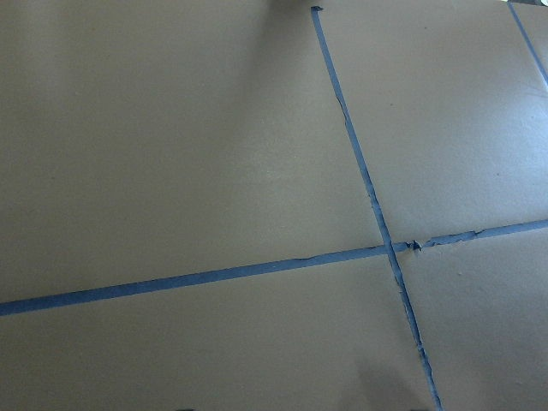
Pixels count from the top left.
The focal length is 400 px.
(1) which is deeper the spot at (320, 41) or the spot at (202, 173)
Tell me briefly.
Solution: The spot at (320, 41), it's more distant.
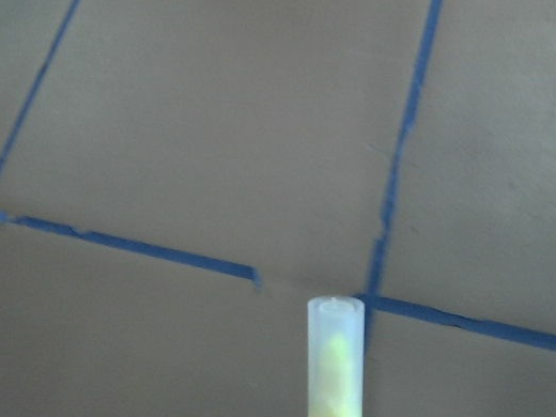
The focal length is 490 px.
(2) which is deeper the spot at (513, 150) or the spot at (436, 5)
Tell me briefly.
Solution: The spot at (436, 5), it's more distant.
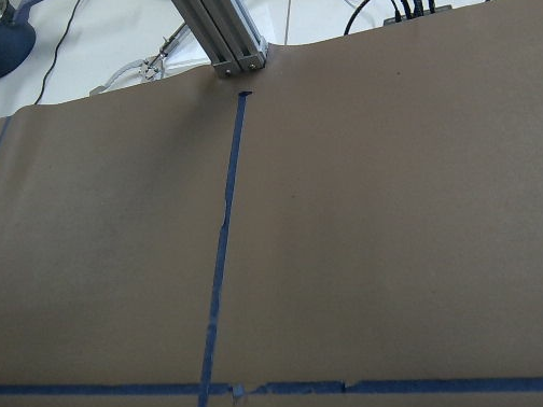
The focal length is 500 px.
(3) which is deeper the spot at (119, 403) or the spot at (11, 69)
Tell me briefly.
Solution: The spot at (11, 69), it's more distant.
